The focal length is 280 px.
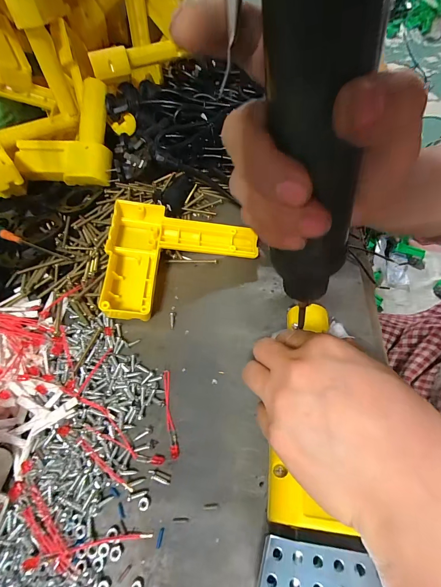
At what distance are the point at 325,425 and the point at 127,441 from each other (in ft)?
0.481

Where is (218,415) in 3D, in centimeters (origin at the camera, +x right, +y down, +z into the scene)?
(-0.1, 9.5, 21.9)

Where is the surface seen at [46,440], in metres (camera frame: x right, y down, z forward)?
(-0.128, 0.108, 0.207)

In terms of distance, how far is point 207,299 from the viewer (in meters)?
0.276

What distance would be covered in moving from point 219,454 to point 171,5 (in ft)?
2.049

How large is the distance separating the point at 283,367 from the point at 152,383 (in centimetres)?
12.0

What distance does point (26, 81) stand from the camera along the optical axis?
0.396m

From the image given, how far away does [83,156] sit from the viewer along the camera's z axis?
35.2 centimetres

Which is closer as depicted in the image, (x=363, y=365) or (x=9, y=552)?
(x=363, y=365)

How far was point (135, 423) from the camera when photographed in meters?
0.216

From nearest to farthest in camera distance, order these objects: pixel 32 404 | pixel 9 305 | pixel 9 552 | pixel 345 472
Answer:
pixel 345 472, pixel 9 552, pixel 32 404, pixel 9 305

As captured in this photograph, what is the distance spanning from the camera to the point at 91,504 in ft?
0.612

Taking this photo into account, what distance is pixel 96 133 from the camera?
365mm

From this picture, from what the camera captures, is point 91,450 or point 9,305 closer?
point 91,450

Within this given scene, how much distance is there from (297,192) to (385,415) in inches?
4.19

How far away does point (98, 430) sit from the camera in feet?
0.687

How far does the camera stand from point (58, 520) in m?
0.181

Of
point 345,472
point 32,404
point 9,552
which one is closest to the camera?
point 345,472

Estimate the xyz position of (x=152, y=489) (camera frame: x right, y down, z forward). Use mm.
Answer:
(-46, 134, 192)

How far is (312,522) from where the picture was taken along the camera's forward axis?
138mm

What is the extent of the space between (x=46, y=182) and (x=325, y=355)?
1.311ft

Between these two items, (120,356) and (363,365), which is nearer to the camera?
(363,365)

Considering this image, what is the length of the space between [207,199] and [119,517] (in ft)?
1.038
